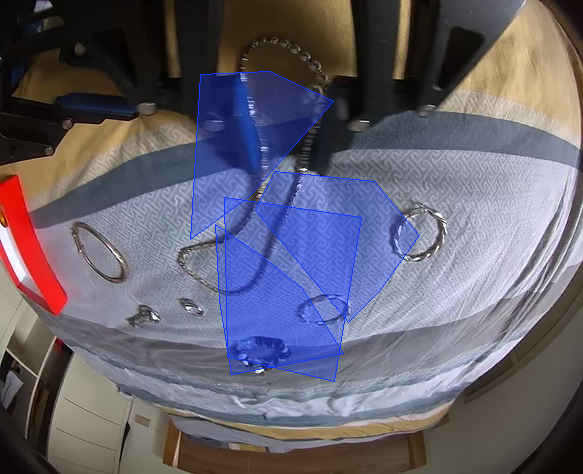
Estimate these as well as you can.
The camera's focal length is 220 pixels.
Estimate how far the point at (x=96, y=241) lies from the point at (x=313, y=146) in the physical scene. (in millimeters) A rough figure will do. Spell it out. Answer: one hundred eighty-eight millimetres
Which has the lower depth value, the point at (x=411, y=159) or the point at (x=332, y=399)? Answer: the point at (x=411, y=159)
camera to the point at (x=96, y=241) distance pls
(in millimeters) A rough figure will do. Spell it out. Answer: one hundred forty-one millimetres
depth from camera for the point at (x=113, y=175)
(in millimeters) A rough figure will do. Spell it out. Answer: one hundred eight millimetres
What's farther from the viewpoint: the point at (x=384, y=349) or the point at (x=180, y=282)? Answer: the point at (x=384, y=349)
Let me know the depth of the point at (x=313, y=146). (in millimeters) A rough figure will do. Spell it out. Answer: ninety-four millimetres
